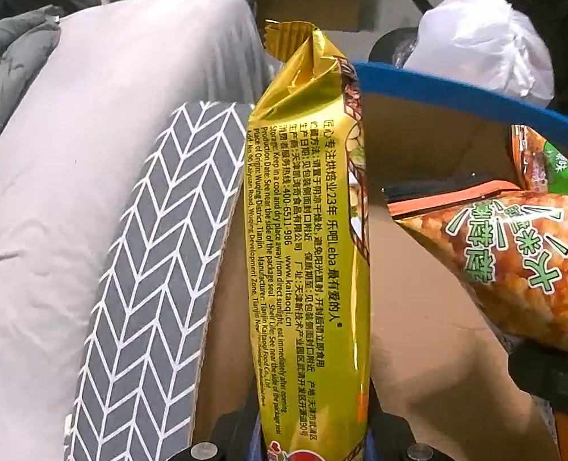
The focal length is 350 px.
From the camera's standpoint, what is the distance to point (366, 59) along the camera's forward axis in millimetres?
1228

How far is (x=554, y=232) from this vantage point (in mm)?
68

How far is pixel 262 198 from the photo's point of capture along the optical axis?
0.08m

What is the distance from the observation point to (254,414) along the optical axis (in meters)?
0.09

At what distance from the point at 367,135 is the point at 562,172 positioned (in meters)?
0.16

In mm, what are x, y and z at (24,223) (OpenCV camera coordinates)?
(-583, -46, 628)

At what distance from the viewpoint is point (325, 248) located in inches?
2.83

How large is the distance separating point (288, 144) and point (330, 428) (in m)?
0.07

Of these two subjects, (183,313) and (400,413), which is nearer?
(400,413)

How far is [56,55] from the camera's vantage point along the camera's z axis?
2.783 ft

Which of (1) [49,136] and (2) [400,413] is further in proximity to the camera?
(1) [49,136]

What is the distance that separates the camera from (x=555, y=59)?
516 mm

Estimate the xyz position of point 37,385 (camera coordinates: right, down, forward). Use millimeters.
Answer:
(-485, 265, 498)

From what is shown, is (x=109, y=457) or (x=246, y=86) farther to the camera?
(x=246, y=86)

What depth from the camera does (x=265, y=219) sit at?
0.08m

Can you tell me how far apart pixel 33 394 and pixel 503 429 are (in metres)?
0.74

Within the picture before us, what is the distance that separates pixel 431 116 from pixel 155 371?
26.5cm

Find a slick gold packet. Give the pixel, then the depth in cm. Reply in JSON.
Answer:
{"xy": [312, 265], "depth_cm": 7.3}
